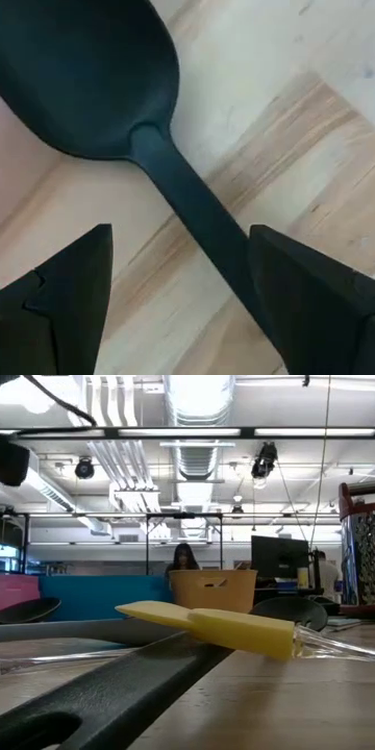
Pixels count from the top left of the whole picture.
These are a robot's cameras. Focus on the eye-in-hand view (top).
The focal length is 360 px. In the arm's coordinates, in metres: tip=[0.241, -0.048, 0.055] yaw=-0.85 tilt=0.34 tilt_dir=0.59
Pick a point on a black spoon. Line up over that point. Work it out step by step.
Black spoon: at (68, 61)
Going straight down, the gripper lands at: (166, 217)
Error right in the image ≈ -0.039 m
Error up in the image ≈ 0.063 m
Image right, in the arm's axes = (cos(yaw), sin(yaw)) = (cos(-0.85), sin(-0.85)) = (0.660, -0.751)
Image up, in the arm's axes = (-sin(yaw), cos(yaw)) = (0.751, 0.660)
Move = error right × image right + error up × image up = -0.039 × (0.660, -0.751) + 0.063 × (0.751, 0.660) = (0.022, 0.071) m
Goal = tip + move = (0.241, -0.048) + (0.022, 0.071) = (0.263, 0.023) m
Distance to move = √(0.022² + 0.071²) = 0.074 m
Lined up already (within 0.02 m)? 0.074 ≥ 0.02, so no
